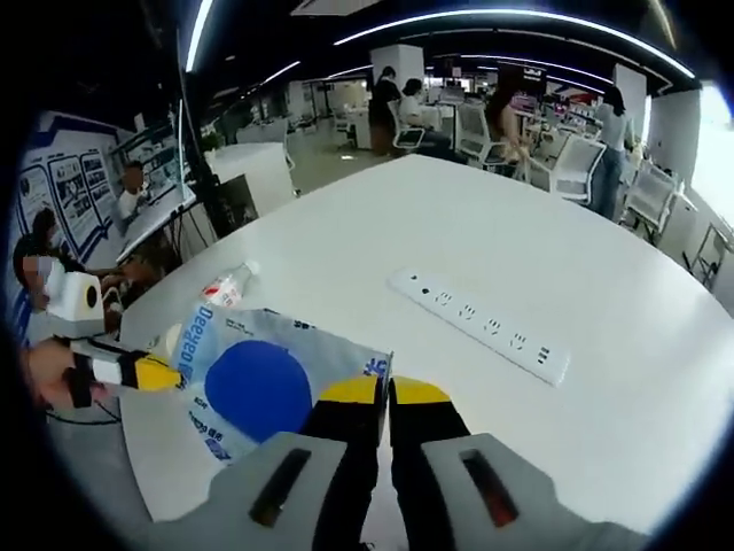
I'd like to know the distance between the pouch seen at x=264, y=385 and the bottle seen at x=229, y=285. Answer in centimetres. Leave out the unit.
26
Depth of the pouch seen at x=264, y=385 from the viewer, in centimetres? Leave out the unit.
14
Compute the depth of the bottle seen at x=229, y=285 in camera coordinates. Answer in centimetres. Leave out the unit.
34
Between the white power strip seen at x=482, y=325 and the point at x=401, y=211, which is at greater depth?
point at x=401, y=211
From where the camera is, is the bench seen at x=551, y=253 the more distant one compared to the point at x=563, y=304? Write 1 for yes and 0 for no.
1
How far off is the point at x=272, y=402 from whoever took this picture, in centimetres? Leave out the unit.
13
